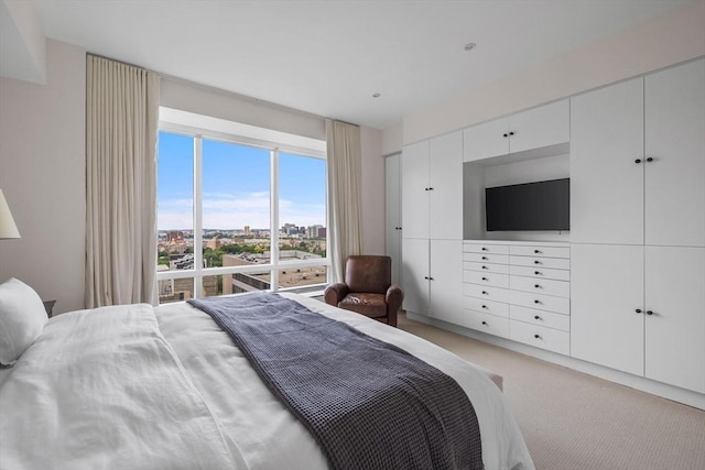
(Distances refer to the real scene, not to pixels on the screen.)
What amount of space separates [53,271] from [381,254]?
377 centimetres

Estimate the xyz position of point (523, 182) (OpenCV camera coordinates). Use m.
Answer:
(1.90, -0.59, 3.55)

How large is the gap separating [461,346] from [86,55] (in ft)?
14.6

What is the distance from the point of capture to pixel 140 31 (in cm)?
248

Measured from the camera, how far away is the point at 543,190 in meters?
3.19

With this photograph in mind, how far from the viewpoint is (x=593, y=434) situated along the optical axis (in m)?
1.96

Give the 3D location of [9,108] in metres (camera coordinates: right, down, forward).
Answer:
(-2.60, -0.96, 2.43)

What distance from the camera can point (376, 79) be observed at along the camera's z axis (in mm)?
3297

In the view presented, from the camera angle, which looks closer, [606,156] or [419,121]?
[606,156]

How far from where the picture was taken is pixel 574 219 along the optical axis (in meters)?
2.83

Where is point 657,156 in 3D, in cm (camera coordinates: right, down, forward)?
(225, -58, 237)

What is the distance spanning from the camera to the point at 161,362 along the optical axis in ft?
4.11

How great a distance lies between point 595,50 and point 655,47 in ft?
1.32

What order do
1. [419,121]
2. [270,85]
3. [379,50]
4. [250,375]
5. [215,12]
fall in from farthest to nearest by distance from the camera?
1. [419,121]
2. [270,85]
3. [379,50]
4. [215,12]
5. [250,375]

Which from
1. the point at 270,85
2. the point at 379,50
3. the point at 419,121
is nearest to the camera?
the point at 379,50

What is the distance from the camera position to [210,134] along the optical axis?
389 cm

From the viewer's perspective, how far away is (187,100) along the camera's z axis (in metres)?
3.31

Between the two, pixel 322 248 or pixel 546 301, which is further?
pixel 322 248

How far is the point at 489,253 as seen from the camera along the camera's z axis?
345 centimetres

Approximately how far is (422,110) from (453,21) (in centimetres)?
172

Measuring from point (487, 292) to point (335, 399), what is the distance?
112 inches

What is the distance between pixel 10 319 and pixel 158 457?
1204 millimetres

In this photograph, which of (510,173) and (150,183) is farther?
(510,173)
